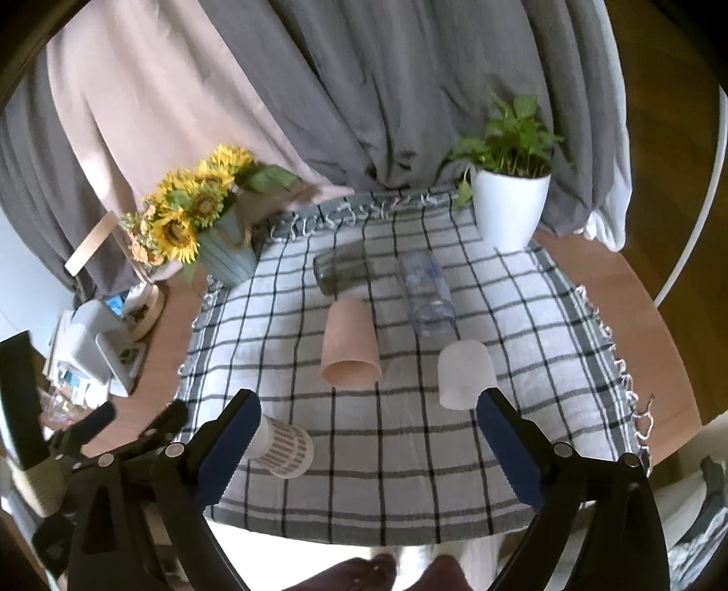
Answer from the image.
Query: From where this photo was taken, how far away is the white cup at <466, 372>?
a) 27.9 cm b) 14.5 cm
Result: a
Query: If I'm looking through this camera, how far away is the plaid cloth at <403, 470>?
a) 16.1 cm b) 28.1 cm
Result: b
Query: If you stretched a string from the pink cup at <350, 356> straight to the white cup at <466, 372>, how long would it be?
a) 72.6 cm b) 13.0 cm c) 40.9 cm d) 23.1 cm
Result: b
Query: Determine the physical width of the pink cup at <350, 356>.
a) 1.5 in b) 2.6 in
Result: b
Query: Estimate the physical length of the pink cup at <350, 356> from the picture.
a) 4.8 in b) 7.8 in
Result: a
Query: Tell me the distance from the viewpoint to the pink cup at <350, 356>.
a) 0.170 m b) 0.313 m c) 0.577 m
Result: b
